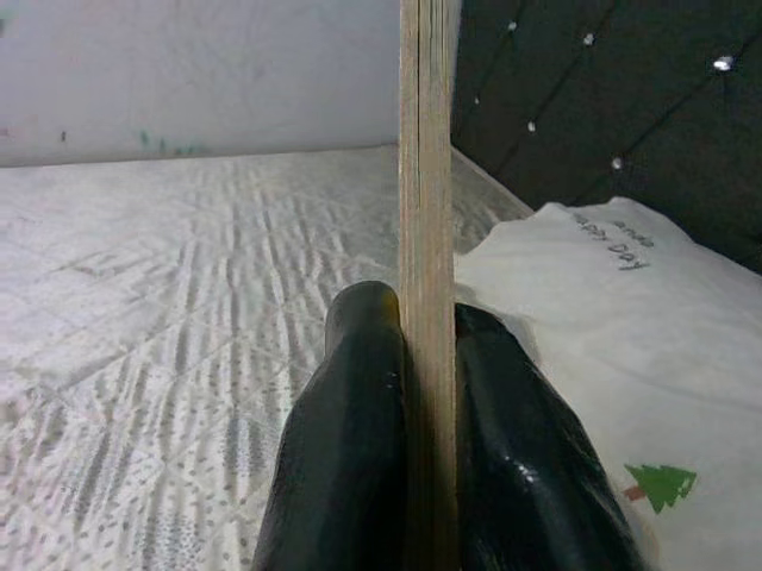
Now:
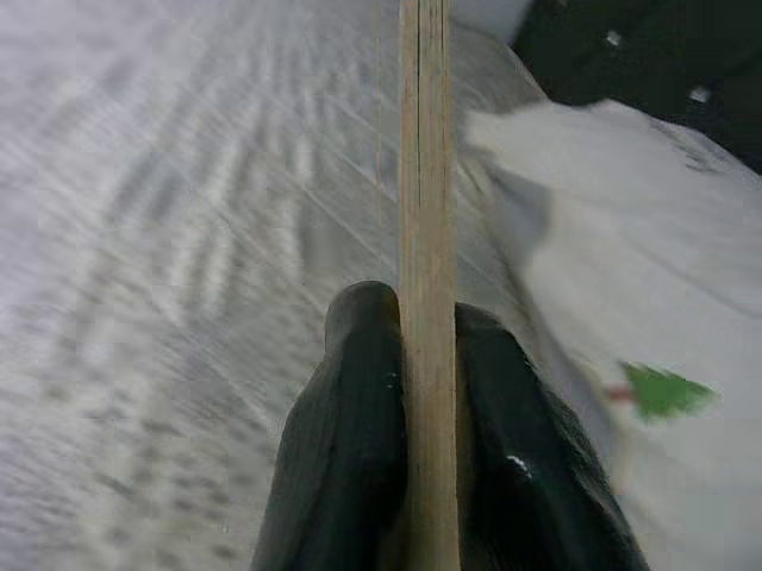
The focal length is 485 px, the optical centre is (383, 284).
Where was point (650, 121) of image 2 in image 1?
[582, 223]
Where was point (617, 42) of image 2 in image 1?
[533, 127]
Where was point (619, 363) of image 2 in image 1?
[624, 466]
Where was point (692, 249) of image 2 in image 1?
[643, 350]
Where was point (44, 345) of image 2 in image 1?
out of view
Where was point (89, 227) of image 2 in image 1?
[217, 502]
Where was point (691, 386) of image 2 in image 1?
[681, 473]
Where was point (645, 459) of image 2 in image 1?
[668, 542]
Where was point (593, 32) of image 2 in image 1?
[513, 122]
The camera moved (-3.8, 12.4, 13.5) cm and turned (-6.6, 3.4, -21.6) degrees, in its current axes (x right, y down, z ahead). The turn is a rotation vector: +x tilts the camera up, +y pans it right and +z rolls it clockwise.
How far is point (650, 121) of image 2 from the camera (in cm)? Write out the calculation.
In image 1: (582, 223)
Lens distortion: small
Corrected for the turn = (582, 223) rotated by (6.6, -3.4, 21.6) degrees = (571, 241)
Shift in y = 241 - 121 = 120 px
Pixels from centre = 241 - 284 = -43 px
Depth = (focal length * move down - pixels from centre * move ahead) / shift = (485 * 12.4 - (-43) * 13.5) / 120 = (6014 - (-580.5)) / 120 = 6594.5 / 120 = 55.0 cm
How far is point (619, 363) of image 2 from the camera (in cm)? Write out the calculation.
In image 1: (624, 466)
Lens distortion: small
Corrected for the turn = (624, 466) rotated by (6.6, -3.4, 21.6) degrees = (513, 467)
Shift in x = 513 - 619 = -106 px
Pixels from centre = 513 - 383 = 130 px
Depth = (focal length * move right - pixels from centre * move ahead) / shift = (485 * (-3.8) - 130 * 13.5) / (-106) = (-1843 - 1755) / (-106) = -3598 / (-106) = 33.9 cm
